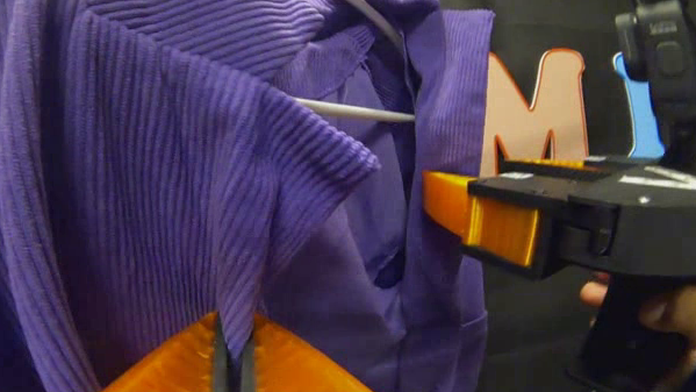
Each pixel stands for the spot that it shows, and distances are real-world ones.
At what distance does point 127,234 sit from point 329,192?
6.9cm

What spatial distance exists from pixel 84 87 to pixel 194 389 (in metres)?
0.11

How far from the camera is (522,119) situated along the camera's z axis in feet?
1.91

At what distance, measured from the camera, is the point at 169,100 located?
3.76 inches

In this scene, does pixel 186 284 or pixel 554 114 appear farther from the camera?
pixel 554 114

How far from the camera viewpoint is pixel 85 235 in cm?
9.9

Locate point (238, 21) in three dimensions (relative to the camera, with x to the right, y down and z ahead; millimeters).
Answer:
(-30, -59, 95)

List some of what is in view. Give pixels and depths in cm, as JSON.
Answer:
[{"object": "purple ribbed garment", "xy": [50, 158], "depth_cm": 8.4}]

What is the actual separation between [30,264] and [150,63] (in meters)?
0.08

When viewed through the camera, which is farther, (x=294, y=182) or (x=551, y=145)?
(x=551, y=145)

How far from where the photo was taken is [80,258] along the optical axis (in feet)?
0.33

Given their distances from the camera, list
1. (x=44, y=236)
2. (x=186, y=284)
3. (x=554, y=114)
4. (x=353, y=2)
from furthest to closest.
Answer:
(x=554, y=114) → (x=353, y=2) → (x=186, y=284) → (x=44, y=236)

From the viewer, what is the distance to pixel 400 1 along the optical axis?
208mm

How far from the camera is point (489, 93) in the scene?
567 mm

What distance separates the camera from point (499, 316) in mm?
638

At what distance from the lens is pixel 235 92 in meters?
0.10

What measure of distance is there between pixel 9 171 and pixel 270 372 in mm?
103

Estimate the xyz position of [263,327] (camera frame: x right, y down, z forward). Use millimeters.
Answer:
(-28, 57, 131)
